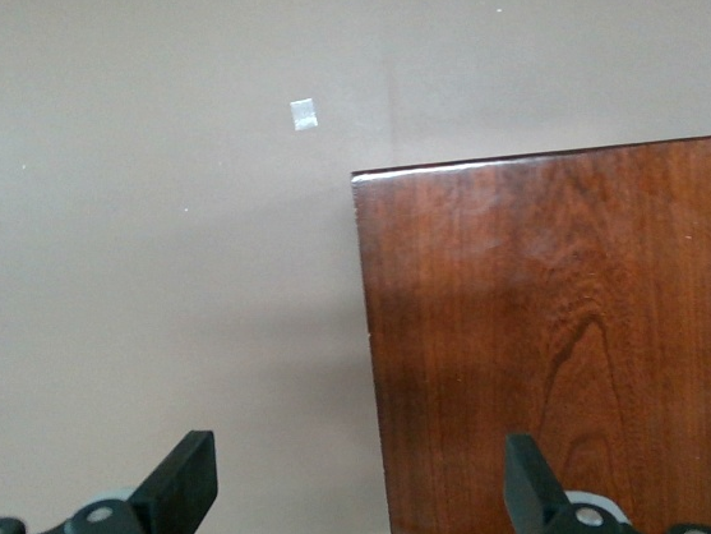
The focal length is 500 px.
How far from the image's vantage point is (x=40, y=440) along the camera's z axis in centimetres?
60.8

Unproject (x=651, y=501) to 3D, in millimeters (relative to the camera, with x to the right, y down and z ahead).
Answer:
(222, 176, 355)

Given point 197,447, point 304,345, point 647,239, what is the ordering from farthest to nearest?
1. point 304,345
2. point 647,239
3. point 197,447

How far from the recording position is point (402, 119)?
52.8 cm

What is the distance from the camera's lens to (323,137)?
1.759 ft

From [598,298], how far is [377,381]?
166 millimetres

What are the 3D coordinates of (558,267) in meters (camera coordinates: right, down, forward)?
(0.140, 0.000, 0.334)

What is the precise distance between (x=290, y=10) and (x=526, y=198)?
34.3 centimetres

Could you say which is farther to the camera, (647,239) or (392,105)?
(392,105)

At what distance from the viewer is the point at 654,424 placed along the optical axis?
13.59 inches

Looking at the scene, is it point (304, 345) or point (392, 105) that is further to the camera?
point (304, 345)

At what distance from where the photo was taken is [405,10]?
1.681 ft

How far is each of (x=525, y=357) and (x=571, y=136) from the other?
0.290 m

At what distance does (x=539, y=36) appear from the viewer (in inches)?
19.97

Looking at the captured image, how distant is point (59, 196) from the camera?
1.847 ft

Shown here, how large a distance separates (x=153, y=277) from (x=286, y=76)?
10.56 inches

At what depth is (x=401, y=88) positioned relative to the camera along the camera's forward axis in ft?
1.718

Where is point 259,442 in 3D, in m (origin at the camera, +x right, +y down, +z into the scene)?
(-0.114, 0.210, 0.591)

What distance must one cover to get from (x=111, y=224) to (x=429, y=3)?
0.418 metres

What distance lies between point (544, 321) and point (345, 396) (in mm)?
299

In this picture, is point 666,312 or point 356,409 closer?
point 666,312

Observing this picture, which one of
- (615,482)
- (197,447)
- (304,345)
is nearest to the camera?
(197,447)

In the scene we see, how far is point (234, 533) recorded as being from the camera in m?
0.611
